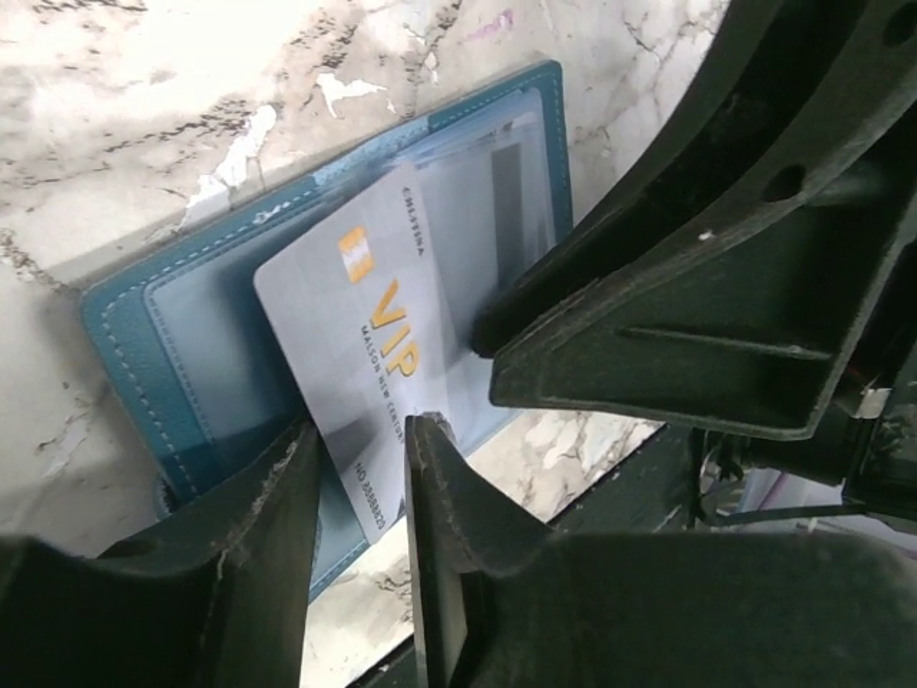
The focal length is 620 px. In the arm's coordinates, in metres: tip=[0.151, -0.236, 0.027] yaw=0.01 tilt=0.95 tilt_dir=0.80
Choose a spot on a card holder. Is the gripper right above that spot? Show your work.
Card holder: at (172, 314)
Spot straight below the gripper: (354, 425)
Gap right in the image ≈ -0.040 m
Gap up in the image ≈ 0.031 m
Image right, in the arm's axes = (cos(yaw), sin(yaw)) = (cos(0.01), sin(0.01)) = (1.000, 0.010)
Image up, in the arm's axes = (-sin(yaw), cos(yaw)) = (-0.010, 1.000)
Move = gap right · image right + gap up · image up = -0.040 · (1.000, 0.010) + 0.031 · (-0.010, 1.000) = (-0.040, 0.031) m
Target = tip + move = (0.151, -0.236) + (-0.040, 0.031) = (0.111, -0.205) m
Length of the move = √((-0.040)² + 0.031²) = 0.051 m
Lined up (within 0.02 m)? 0.051 ≥ 0.02, so no
